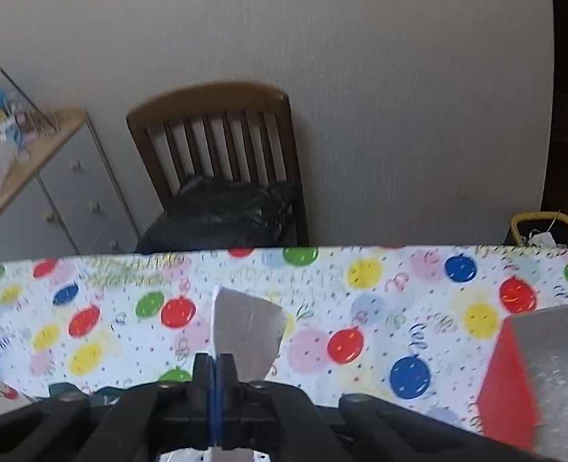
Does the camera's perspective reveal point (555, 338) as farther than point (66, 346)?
No

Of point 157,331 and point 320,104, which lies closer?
point 157,331

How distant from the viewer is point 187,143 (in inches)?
44.55

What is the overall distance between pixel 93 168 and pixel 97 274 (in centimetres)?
66.4

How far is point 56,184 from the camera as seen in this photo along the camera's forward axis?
943 mm

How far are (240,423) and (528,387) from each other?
0.665 feet

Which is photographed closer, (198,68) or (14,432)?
(14,432)

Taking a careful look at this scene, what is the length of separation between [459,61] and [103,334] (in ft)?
3.153

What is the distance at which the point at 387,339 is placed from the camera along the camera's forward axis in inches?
15.65

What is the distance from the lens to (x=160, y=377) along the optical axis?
404 mm

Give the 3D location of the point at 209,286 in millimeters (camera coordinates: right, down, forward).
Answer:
(-83, 63, 496)

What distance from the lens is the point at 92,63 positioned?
1.014 m

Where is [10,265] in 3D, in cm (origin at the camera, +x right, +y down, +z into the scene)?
(-42.8, 5.0, 61.0)

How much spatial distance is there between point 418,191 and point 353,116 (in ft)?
0.926

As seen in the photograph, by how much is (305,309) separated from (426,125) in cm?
79.3

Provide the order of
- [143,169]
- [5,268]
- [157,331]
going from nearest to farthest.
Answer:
1. [157,331]
2. [5,268]
3. [143,169]

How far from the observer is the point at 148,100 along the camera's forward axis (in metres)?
1.045

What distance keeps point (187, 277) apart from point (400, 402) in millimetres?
287

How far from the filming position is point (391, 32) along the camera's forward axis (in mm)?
941

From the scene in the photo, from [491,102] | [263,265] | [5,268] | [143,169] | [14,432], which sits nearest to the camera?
[14,432]

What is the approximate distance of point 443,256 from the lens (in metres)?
0.470

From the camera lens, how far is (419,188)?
3.883 ft

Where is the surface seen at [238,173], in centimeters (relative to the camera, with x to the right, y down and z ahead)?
(-11.7, -14.9, 114.5)
